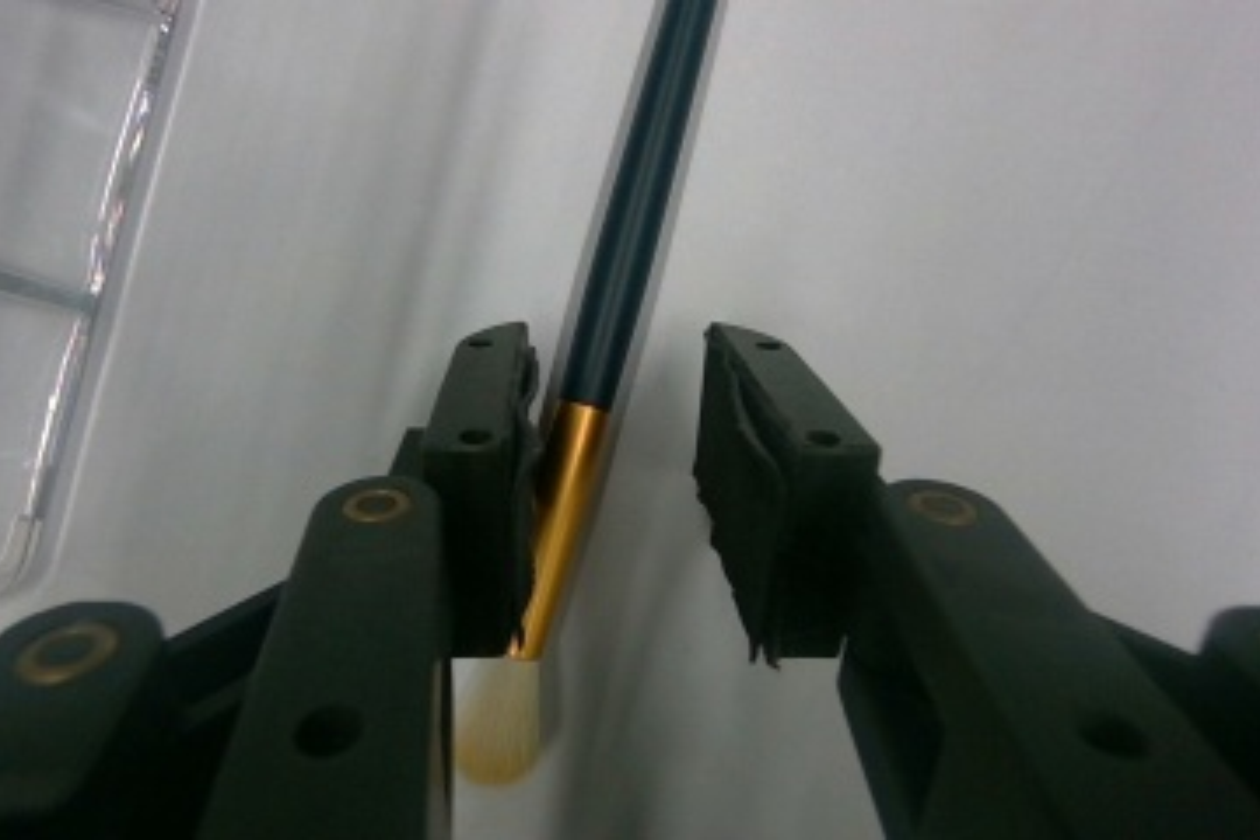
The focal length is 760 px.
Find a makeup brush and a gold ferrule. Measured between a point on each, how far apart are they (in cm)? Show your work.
Makeup brush: at (498, 743), depth ≈ 10.3 cm
Gold ferrule: at (579, 425), depth ≈ 10.3 cm
Gap in the image plane ≈ 4.5 cm
Depth gap = 10.3 − 10.3 = 0.0 cm
Straight-line distance = √(gap in the image plane² + depth gap²) = √(4.5² + 0.0²) = 4.5 cm
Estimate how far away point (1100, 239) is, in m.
0.11
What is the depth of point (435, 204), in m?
0.11
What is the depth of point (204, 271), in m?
0.11
